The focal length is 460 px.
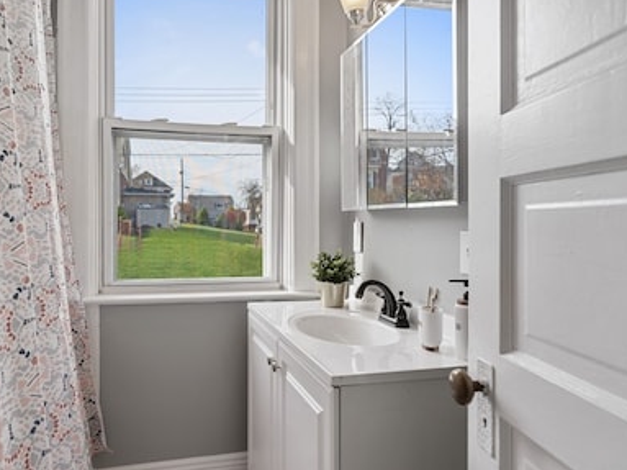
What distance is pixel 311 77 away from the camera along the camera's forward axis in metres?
2.09

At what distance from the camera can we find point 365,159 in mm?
1810

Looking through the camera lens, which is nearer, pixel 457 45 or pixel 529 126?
pixel 529 126

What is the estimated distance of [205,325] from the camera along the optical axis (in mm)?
1936

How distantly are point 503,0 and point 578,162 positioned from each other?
1.00 ft

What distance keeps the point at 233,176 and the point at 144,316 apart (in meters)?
0.74

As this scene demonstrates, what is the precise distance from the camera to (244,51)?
6.92 feet

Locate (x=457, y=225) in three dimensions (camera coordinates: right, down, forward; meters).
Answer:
(0.40, -0.03, 1.39)

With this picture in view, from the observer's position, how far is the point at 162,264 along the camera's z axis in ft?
6.58

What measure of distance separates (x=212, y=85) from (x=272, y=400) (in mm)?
1380

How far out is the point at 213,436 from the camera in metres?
1.96

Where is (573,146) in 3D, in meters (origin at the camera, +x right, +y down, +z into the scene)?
(0.30, -0.11, 0.59)

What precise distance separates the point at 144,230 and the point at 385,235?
3.39 feet

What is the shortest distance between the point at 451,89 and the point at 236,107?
1.06 meters

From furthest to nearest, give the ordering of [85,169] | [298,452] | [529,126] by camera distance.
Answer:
1. [85,169]
2. [298,452]
3. [529,126]

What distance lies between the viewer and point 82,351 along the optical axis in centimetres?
167

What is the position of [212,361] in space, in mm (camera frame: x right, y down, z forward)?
(-443, 538, 1945)

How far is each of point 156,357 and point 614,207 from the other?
1.73 m

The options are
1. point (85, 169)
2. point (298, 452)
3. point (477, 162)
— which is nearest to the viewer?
point (477, 162)

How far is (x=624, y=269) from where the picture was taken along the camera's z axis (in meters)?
0.55

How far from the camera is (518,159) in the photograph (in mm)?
695

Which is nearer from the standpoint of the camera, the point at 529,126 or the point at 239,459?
the point at 529,126

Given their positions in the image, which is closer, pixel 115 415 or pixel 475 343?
pixel 475 343
